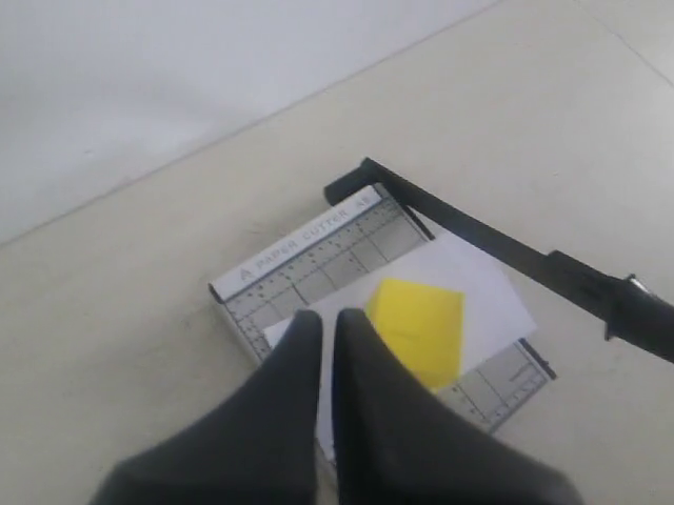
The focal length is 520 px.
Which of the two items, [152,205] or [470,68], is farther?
[470,68]

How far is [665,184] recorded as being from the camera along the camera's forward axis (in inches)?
21.10

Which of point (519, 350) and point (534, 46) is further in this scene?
point (534, 46)

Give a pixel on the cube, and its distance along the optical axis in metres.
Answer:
(417, 329), 0.332 metres

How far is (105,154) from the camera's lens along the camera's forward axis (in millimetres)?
407

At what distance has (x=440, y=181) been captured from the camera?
1.685ft

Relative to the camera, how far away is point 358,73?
559 mm

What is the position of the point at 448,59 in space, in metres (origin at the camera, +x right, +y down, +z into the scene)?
(0.127, -0.191, 0.584)

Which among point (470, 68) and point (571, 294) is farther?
point (470, 68)

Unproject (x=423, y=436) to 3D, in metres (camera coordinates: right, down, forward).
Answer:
(0.012, 0.028, 0.070)

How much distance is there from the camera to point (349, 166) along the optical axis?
51.0 centimetres

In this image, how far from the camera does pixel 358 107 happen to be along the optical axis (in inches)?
21.35

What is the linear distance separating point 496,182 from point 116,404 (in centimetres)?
39.1

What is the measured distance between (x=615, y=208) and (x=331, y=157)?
0.940 ft

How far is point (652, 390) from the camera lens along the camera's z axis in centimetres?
44.0

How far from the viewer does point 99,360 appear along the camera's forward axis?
1.300 ft

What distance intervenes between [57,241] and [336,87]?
12.01 inches

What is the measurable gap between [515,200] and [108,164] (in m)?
0.372
